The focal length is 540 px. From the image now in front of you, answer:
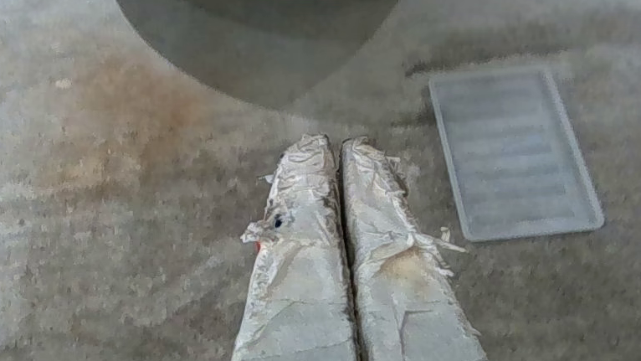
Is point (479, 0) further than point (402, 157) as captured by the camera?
Yes

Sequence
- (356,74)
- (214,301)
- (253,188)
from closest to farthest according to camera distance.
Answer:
(214,301), (253,188), (356,74)

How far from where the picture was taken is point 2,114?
88.0 cm

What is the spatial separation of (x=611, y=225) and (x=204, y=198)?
56.8cm

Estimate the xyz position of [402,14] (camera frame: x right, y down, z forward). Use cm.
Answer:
(14.0, -28.6, 94.1)

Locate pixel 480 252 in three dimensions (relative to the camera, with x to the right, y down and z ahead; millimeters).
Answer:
(213, 97, 734)

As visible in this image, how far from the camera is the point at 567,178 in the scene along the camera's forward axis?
0.78m

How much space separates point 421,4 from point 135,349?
72.2 cm

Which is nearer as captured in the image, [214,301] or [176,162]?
[214,301]

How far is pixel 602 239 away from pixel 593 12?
414 millimetres

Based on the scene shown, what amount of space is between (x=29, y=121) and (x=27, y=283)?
0.948 feet

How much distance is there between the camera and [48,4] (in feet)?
3.27

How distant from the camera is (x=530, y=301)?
70.1 centimetres

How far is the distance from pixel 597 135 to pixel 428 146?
0.25 m

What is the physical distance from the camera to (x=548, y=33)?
0.91 metres

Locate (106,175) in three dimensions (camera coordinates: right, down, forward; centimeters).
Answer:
(-33.4, -0.7, 81.6)

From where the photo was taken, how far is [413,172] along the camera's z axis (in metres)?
0.79

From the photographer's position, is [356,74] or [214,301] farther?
[356,74]

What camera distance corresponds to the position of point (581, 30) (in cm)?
90.7

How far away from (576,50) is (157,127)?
68.5cm

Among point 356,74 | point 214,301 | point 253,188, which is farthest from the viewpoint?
point 356,74

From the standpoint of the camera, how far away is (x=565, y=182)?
773mm

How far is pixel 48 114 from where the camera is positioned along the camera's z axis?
2.872ft
